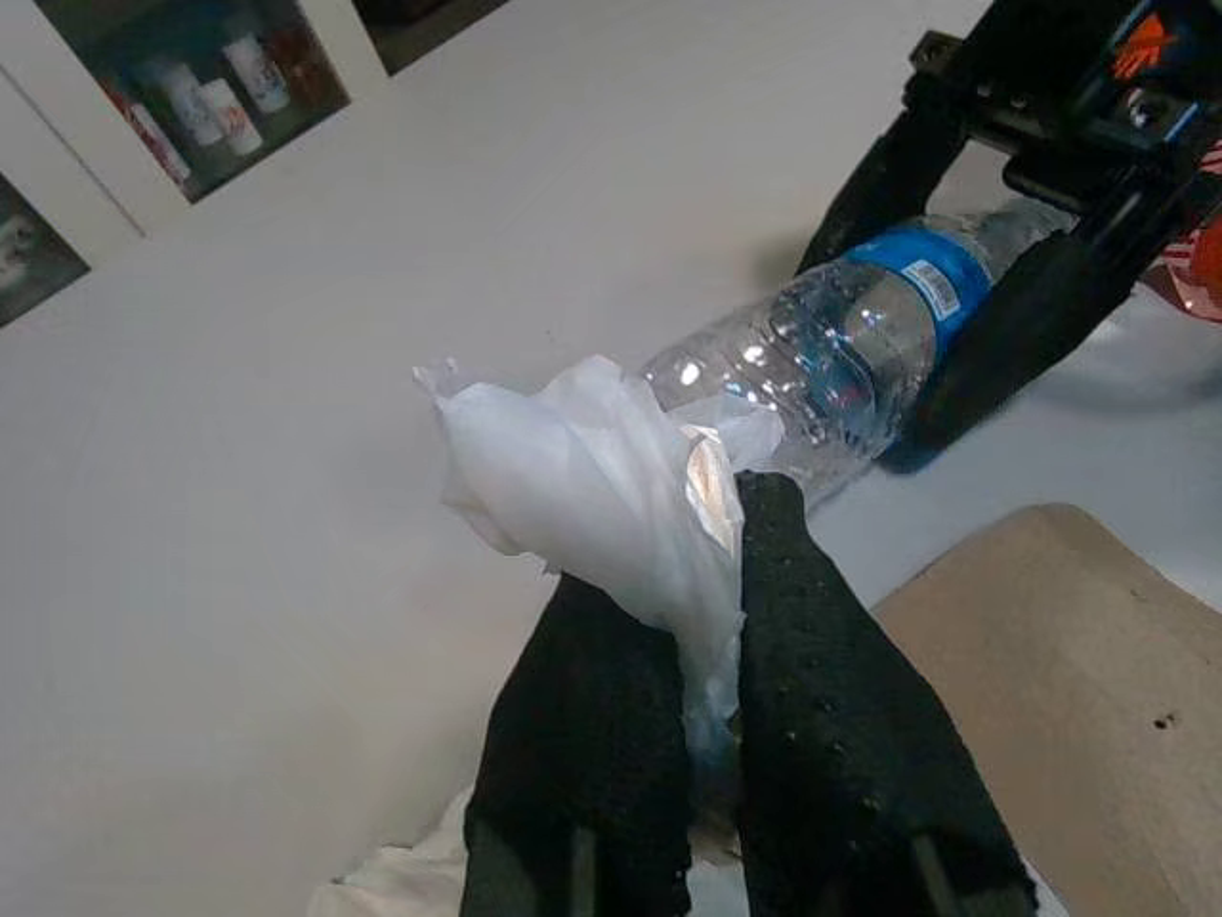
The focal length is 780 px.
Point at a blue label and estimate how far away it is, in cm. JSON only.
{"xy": [951, 281], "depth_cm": 19.8}
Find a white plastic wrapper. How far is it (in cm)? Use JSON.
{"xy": [575, 472], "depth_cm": 6.4}
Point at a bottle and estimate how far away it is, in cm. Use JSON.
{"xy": [837, 352], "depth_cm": 18.5}
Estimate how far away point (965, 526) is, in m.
0.19
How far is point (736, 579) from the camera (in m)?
0.07
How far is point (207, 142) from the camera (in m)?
0.87
